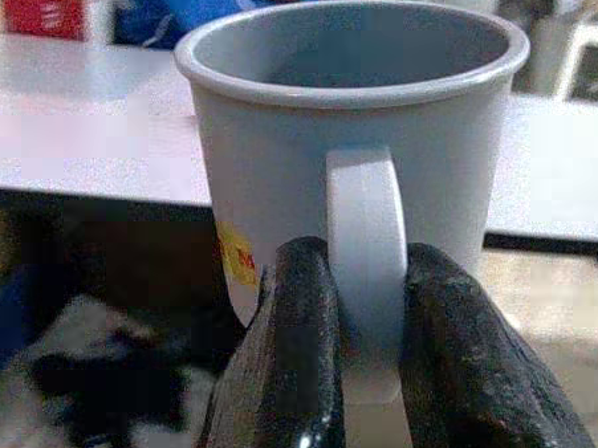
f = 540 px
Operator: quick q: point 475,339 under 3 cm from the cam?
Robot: No.
